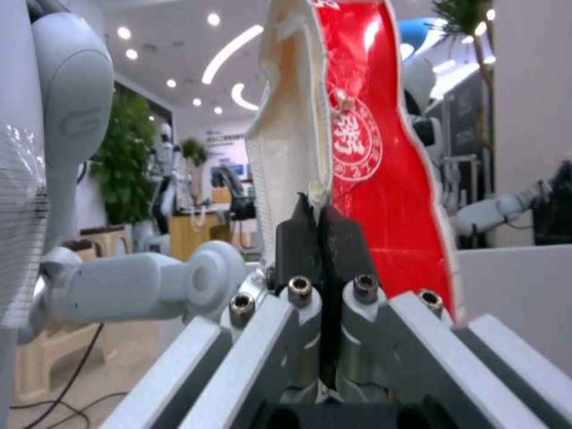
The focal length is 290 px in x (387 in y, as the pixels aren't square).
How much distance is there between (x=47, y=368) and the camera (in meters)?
1.239

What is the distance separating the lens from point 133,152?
12.775 ft

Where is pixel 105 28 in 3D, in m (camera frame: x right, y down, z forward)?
(-2.923, -2.231, 4.615)

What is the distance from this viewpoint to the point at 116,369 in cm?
132.7

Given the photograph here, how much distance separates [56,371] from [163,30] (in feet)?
15.256

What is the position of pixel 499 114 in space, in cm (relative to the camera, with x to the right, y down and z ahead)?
(138.8, -48.9, 188.9)

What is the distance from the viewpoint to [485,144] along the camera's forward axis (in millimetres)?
2386

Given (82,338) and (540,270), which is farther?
(82,338)

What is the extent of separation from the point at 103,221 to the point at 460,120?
4.085 meters

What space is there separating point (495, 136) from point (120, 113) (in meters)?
4.203

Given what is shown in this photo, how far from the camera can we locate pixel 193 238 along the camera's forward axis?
2488 mm

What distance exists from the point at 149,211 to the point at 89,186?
0.745 metres

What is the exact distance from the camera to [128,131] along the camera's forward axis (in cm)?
389.6

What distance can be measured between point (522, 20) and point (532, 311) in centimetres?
143.3

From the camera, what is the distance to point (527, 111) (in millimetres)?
1644

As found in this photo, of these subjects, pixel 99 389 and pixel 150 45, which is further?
pixel 150 45

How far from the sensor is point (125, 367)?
132.7 cm

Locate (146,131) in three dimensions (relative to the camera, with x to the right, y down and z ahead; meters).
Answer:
(-2.034, -0.898, 4.163)

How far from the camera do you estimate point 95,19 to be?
4.381 meters

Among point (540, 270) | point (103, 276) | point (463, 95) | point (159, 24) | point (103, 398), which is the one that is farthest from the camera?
point (159, 24)

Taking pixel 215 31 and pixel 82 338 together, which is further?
pixel 215 31

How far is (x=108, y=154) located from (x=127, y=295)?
3.936m

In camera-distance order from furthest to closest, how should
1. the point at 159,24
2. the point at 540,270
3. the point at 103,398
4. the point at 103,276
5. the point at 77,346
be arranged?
the point at 159,24 → the point at 77,346 → the point at 103,398 → the point at 540,270 → the point at 103,276
